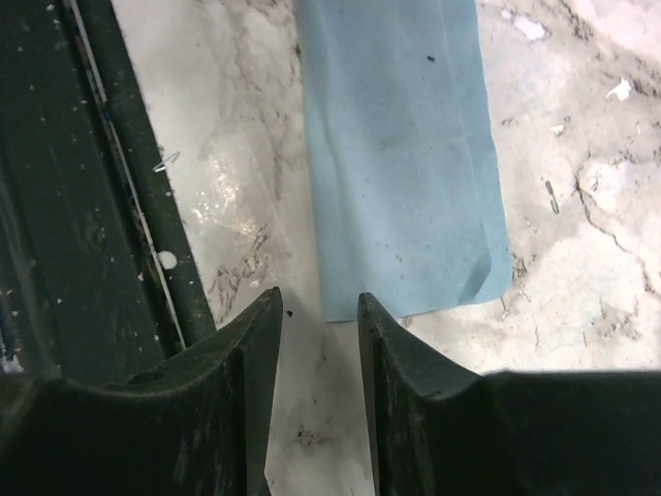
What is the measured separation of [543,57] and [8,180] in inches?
8.73

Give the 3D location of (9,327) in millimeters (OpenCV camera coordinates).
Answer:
(-132, 31, 162)

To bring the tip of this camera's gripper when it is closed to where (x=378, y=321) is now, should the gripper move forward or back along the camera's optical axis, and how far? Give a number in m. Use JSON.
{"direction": "back", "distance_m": 0.037}

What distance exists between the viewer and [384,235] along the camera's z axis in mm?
153

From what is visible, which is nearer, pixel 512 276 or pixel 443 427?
pixel 443 427

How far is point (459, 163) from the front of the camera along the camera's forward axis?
6.02 inches

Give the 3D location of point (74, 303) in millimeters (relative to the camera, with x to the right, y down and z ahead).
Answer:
(-105, 21, 163)

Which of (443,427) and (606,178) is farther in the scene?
(606,178)

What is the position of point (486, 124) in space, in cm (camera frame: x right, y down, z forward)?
(5.8, -4.8, 15.3)

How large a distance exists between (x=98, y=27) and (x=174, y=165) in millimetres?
74

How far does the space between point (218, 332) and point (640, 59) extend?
0.585ft

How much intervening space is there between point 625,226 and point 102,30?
22.6 centimetres

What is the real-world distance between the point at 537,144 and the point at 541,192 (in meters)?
0.019

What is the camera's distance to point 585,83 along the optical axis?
0.151 m

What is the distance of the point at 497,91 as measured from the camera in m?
0.154

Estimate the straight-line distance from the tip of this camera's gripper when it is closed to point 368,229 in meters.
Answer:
0.034

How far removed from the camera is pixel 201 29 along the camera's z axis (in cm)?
16.5

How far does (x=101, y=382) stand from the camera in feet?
0.523

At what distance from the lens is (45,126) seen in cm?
16.9

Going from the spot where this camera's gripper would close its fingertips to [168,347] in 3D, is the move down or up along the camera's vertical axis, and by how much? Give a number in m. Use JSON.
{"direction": "down", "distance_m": 0.019}

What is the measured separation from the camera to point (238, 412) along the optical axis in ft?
0.285

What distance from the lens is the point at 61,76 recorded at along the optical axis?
170 millimetres

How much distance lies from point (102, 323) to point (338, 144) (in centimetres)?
11.8

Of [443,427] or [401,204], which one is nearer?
[443,427]

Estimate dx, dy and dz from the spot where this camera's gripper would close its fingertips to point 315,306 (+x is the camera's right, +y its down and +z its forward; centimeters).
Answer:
(-0.1, 0.2, 0.5)
